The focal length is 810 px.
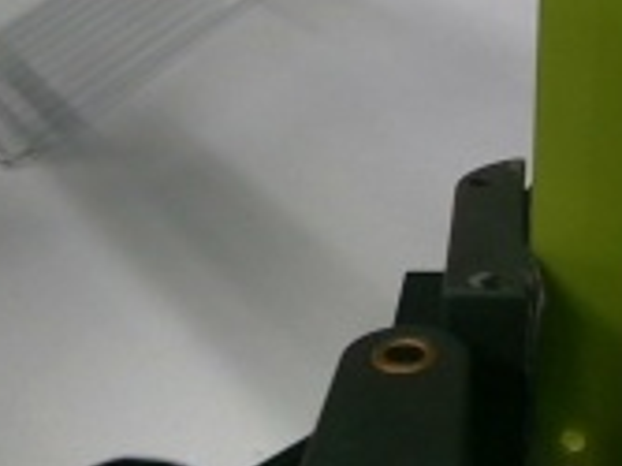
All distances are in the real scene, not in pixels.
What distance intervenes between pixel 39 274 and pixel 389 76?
0.391ft

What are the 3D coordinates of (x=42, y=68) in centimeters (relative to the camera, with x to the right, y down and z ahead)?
(-9.9, -6.3, 33.4)

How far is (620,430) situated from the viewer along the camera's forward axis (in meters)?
0.08

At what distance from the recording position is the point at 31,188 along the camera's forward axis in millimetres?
291

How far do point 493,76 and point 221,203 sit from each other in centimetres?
8.9

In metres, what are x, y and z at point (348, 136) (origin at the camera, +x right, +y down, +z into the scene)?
(0.012, -0.029, 0.246)

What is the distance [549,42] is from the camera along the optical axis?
73 mm

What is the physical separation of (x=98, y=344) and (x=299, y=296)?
0.06 metres

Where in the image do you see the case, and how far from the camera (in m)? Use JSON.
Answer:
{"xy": [620, 95], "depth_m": 0.071}

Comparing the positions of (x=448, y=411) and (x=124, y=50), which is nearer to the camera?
(x=448, y=411)

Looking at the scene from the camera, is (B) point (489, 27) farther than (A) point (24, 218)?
No

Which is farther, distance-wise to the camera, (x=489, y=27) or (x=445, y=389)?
(x=489, y=27)

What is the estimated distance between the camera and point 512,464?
0.08 metres

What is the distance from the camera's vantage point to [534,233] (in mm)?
80

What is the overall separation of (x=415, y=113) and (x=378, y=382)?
0.598 feet

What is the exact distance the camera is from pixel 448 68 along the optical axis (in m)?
0.25

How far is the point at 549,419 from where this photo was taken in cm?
8.4

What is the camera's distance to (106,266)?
0.25 m
